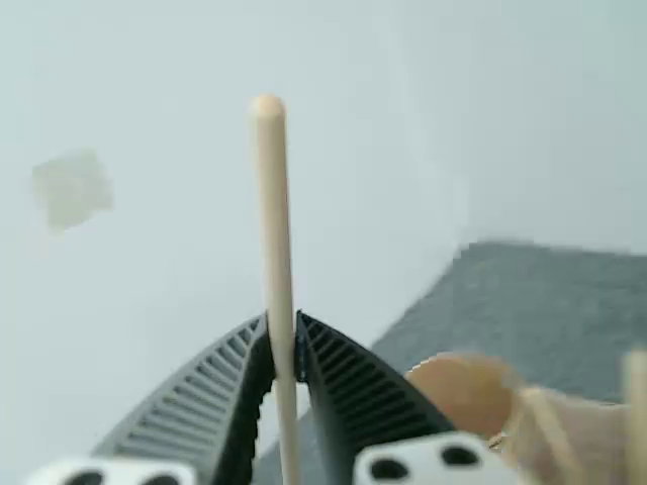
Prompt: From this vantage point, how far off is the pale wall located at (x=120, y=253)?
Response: 43 cm

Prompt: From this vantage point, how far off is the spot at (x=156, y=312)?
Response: 46 cm

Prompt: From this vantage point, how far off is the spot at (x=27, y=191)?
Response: 37 cm

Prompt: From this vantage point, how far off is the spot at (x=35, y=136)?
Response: 37 cm

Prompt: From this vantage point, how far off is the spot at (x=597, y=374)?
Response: 43 cm

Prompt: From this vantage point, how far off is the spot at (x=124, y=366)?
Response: 45 cm

